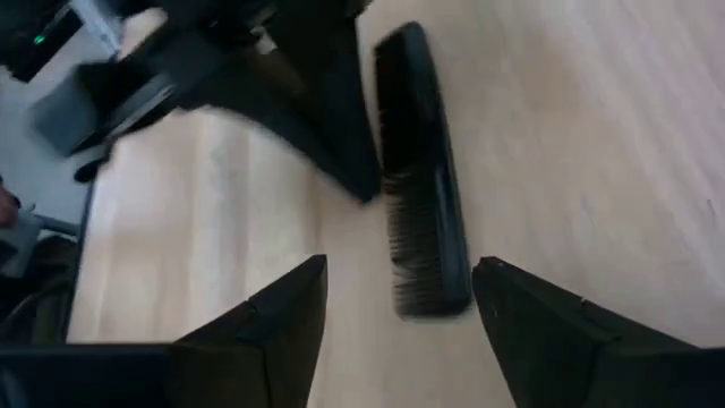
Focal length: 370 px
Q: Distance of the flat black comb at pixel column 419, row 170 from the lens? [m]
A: 0.137 m.
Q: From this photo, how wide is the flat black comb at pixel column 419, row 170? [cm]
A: 2.9 cm.
